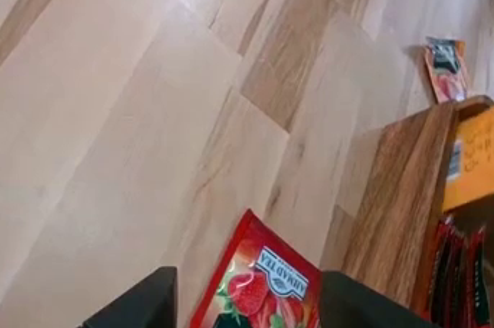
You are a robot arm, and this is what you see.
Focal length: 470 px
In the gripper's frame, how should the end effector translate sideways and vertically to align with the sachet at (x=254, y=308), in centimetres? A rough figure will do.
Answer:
The sideways and vertical offset from the gripper's axis to the sachet at (x=254, y=308) is 1 centimetre to the right and 6 centimetres down.
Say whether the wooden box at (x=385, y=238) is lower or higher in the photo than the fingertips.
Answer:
The wooden box at (x=385, y=238) is higher in the photo.
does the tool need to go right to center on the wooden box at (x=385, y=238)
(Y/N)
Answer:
Y
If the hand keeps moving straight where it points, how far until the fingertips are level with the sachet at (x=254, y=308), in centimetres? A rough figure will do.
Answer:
9 centimetres in the pointing direction.
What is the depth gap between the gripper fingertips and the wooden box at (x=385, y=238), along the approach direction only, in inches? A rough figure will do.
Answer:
Close to 5 inches.
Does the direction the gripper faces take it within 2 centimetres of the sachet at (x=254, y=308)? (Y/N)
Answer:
N
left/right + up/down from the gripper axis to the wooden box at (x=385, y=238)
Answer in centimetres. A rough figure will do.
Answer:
It's 8 centimetres to the right and 4 centimetres down in the gripper's frame.
